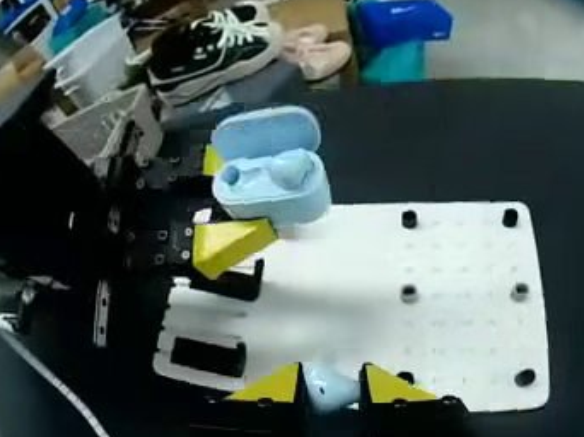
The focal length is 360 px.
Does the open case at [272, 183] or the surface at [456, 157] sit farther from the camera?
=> That would be the surface at [456, 157].
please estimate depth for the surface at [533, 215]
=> Its depth is about 9.7 inches.
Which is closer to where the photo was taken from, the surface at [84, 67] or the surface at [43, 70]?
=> The nearer one is the surface at [43, 70].
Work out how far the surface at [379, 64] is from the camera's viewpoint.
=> The surface at [379, 64] sits about 45.1 inches away.
